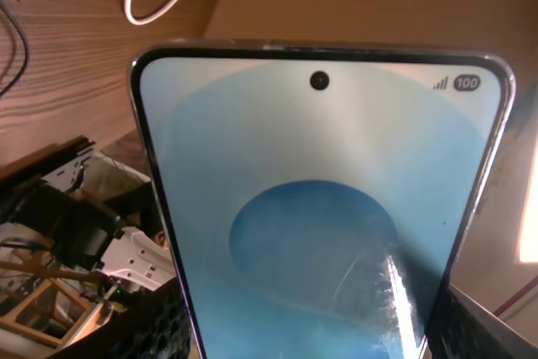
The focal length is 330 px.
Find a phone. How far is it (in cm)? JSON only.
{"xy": [322, 147], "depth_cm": 6.8}
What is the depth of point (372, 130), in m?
0.07
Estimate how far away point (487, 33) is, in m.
0.77
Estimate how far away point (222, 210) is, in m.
0.08
